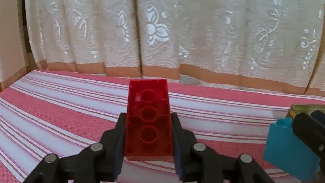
Q: Can I get the width of the red brick located at (148,119)? A rough figure will do. Say it as you would aloud.
A: Three centimetres
